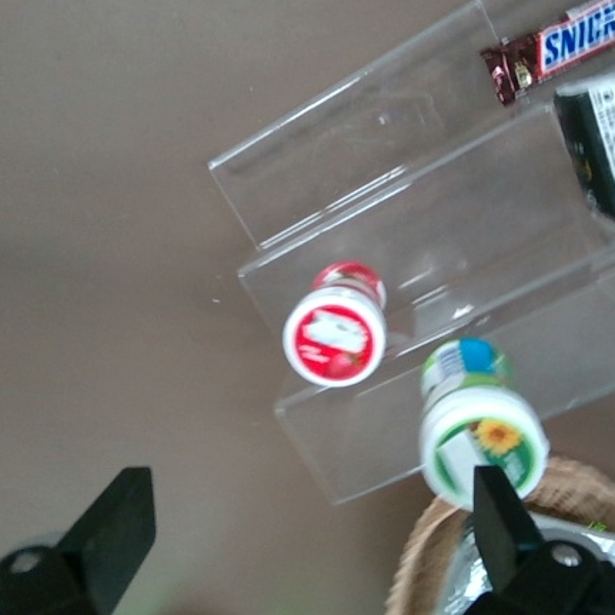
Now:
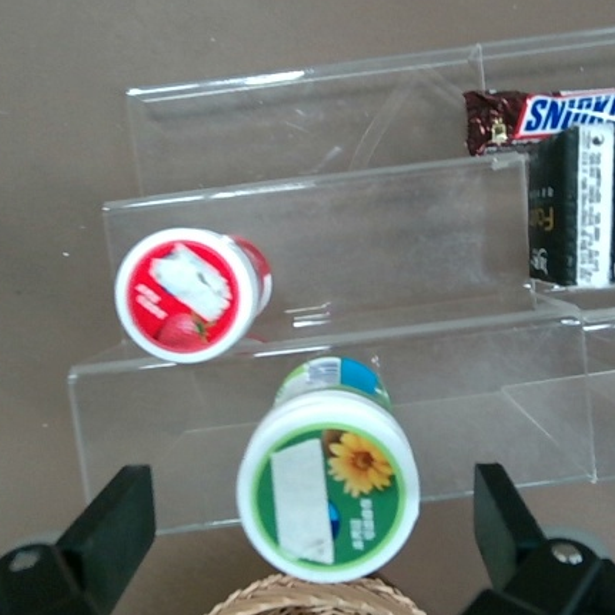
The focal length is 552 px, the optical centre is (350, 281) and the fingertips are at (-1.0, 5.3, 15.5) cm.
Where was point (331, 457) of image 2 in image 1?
[475, 439]
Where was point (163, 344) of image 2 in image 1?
[333, 377]
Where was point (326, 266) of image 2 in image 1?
[419, 256]
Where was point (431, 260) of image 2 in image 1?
[501, 220]
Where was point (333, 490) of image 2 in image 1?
[484, 456]
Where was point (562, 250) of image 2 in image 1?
[606, 195]
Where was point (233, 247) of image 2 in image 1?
[352, 297]
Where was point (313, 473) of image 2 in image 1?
[468, 450]
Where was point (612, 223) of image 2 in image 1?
out of view
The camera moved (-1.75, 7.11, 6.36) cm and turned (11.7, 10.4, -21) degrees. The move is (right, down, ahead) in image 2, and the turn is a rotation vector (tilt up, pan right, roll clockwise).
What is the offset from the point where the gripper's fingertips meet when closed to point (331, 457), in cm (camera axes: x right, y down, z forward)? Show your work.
In image 1: (475, 439)
Lens distortion: small
With the camera's turn undone = (475, 439) rotated by (-11.7, -10.4, 21) degrees = (290, 584)
Disparity in y = 584 - 457 = 127 px
Pixels from centre = 584 - 281 = 303 px
Depth = (focal length * move down - pixels from centre * move ahead) / disparity = (552 * 7.11 - 303 * 6.36) / 127 = (3924.72 - 1927.08) / 127 = 1997.64 / 127 = 15.7 cm
Right of the camera = (x - centre x) * depth / focal length = (331 - 350) * 15.7 / 552 = -0.5 cm
Down from the camera = (y - centre y) * depth / focal length = (457 - 281) * 15.7 / 552 = 5.0 cm
From the fingertips = (right, down, depth) - fingertips = (-0.5, 5.0, 15.7) - (-1.0, 5.3, 15.5) = (0.5, -0.3, 0.2) cm
Would the fingertips close on that exact spot? yes
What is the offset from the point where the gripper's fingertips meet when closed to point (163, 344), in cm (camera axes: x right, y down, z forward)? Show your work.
In image 1: (333, 377)
Lens distortion: small
With the camera's turn undone = (333, 377) rotated by (-11.7, -10.4, 21) degrees = (171, 468)
Disparity in y = 468 - 344 = 124 px
Pixels from centre = 468 - 281 = 187 px
Depth = (focal length * move down - pixels from centre * move ahead) / disparity = (552 * 7.11 - 187 * 6.36) / 124 = (3924.72 - 1189.32) / 124 = 2735.4 / 124 = 22.1 cm
Right of the camera = (x - centre x) * depth / focal length = (163 - 350) * 22.1 / 552 = -7.5 cm
Down from the camera = (y - centre y) * depth / focal length = (344 - 281) * 22.1 / 552 = 2.5 cm
From the fingertips = (right, down, depth) - fingertips = (-7.5, 2.5, 22.1) - (-1.0, 5.3, 15.5) = (-6.5, -2.8, 6.6) cm
Would the fingertips close on that exact spot? no
